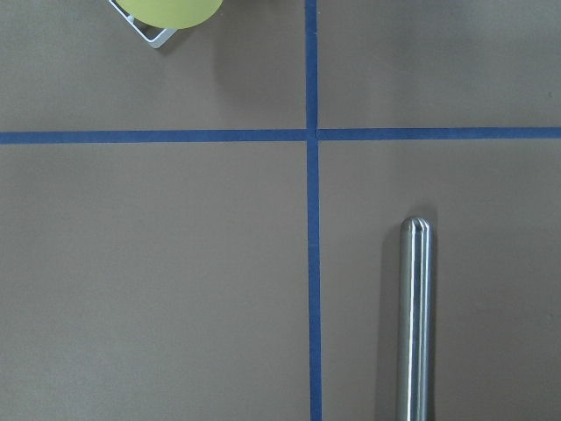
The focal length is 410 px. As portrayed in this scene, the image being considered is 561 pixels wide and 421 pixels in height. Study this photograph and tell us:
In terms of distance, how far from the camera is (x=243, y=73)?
33.9 centimetres

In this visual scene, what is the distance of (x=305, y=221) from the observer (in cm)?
34.4

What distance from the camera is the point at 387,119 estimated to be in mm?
344

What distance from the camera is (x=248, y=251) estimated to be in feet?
1.127

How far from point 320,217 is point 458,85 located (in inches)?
6.37

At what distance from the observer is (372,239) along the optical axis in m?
0.345

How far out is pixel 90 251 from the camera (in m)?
0.340

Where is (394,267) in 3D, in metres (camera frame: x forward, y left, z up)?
(0.345, -0.096, -0.047)

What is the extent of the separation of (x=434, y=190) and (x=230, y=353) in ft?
0.726

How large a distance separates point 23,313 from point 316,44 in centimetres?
33.3

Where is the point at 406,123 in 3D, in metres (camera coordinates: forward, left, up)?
(0.344, -0.106, 0.075)

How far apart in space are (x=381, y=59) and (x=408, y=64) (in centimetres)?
2.3

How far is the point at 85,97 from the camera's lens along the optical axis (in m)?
0.337

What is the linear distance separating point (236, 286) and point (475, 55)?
0.281 m

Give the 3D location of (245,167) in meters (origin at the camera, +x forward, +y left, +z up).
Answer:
(0.342, 0.029, 0.038)

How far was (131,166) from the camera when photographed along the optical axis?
33.9 cm

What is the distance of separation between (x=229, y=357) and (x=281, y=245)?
10.5cm

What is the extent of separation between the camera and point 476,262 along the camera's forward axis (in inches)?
13.69
